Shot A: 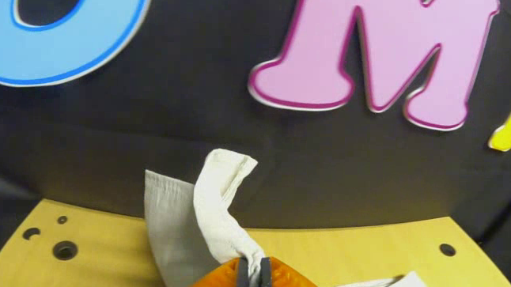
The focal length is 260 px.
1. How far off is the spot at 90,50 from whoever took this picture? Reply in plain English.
The image puts the spot at 90,50 at a depth of 7.8 inches.
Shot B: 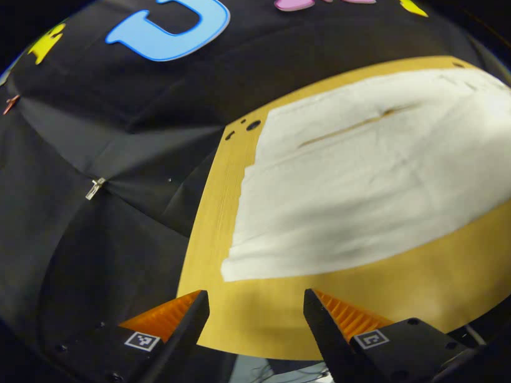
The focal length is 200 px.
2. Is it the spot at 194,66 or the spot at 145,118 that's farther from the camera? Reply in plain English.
For the spot at 194,66 versus the spot at 145,118, the deeper object is the spot at 145,118.
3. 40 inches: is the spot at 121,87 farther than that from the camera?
No
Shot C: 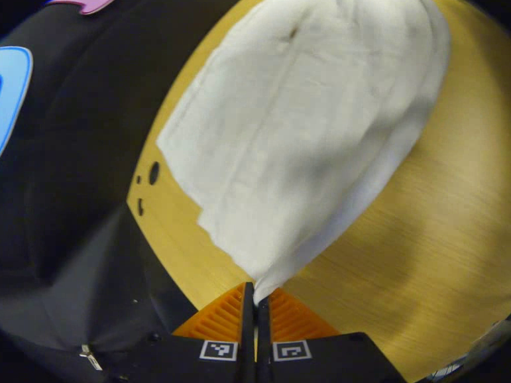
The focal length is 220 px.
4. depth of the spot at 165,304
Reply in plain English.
The range from the camera to the spot at 165,304 is 18.9 inches.
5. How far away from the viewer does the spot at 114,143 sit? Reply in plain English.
From the viewpoint of this photo, the spot at 114,143 is 15.9 inches away.
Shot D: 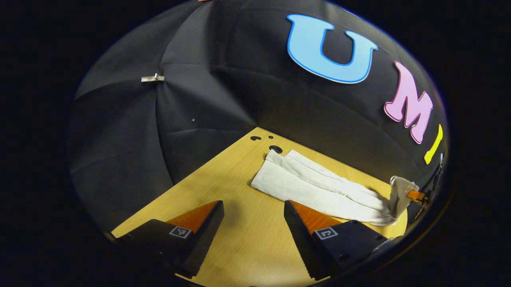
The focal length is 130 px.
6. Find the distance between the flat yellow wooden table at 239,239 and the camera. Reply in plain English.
The camera's distance to the flat yellow wooden table at 239,239 comes out to 7.0 inches.
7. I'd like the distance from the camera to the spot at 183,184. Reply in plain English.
Judging by eye, the spot at 183,184 is 10.0 inches from the camera.
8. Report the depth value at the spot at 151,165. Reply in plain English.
The z-distance from the camera to the spot at 151,165 is 18.2 inches.
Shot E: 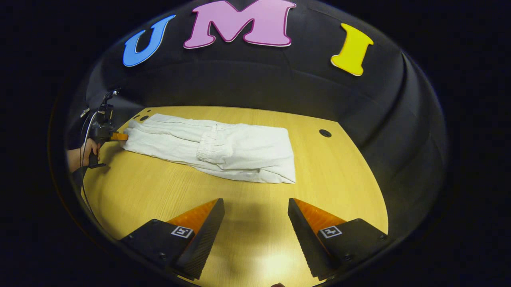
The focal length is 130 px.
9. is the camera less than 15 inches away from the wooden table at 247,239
Yes
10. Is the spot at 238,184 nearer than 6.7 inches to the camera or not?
No
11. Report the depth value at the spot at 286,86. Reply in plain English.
Measured from the camera, the spot at 286,86 is 17.0 inches away.
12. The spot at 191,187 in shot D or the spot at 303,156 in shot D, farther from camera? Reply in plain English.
Comparing the spot at 191,187 in shot D with the spot at 303,156 in shot D, the object at greater depth is the spot at 303,156 in shot D.
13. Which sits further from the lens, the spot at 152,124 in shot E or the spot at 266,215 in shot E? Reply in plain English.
Of the spot at 266,215 in shot E and the spot at 152,124 in shot E, the one farther from the camera is the spot at 152,124 in shot E.
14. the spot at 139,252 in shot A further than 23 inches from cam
No
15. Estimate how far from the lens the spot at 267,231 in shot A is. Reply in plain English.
Looking through the camera, the spot at 267,231 in shot A is about 18.4 inches away.
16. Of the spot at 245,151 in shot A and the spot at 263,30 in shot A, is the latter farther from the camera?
No
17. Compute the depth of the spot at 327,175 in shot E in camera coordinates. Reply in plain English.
The camera's distance to the spot at 327,175 in shot E comes out to 11.5 inches.
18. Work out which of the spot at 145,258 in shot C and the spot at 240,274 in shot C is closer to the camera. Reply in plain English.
Measured from the camera, the closer of the spot at 145,258 in shot C and the spot at 240,274 in shot C is the spot at 240,274 in shot C.
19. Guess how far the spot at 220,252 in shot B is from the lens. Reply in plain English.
The camera is separated from the spot at 220,252 in shot B by 13.1 inches.
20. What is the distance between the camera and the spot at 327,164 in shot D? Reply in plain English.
The estimated depth of the spot at 327,164 in shot D from the camera is 18.5 inches.
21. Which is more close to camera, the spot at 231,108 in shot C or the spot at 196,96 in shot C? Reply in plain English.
Of the spot at 231,108 in shot C and the spot at 196,96 in shot C, the camera is closer to the spot at 231,108 in shot C.
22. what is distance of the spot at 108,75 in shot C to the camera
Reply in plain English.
The distance between the lens and the spot at 108,75 in shot C is 11.7 inches.
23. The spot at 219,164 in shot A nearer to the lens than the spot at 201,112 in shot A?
Yes
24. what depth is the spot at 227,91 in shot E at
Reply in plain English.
Looking through the camera, the spot at 227,91 in shot E is about 18.7 inches away.
